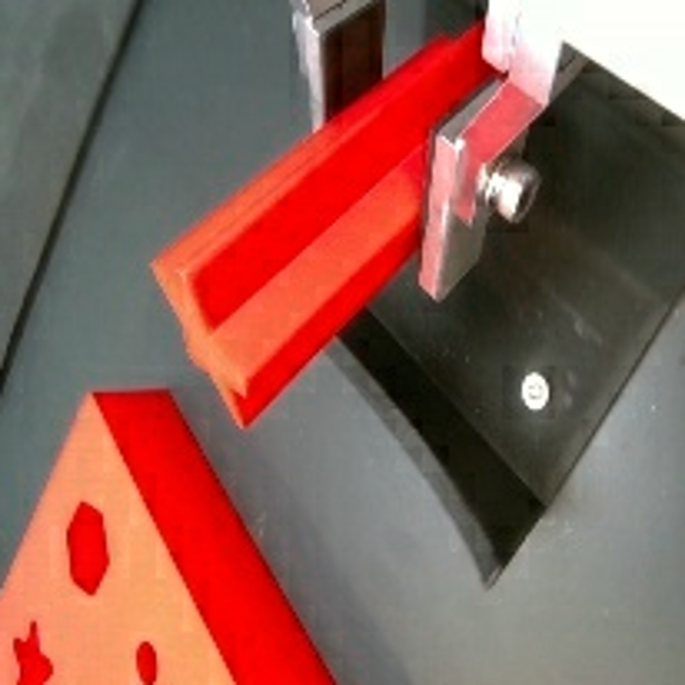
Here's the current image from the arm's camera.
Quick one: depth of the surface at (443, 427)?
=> 18.9 centimetres.
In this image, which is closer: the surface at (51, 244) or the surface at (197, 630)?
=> The surface at (197, 630).
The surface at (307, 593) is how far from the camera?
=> 25.9 centimetres.
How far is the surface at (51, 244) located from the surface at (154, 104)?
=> 12.1 centimetres.
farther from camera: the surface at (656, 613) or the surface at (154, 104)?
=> The surface at (154, 104).
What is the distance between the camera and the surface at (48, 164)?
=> 35.5 centimetres.
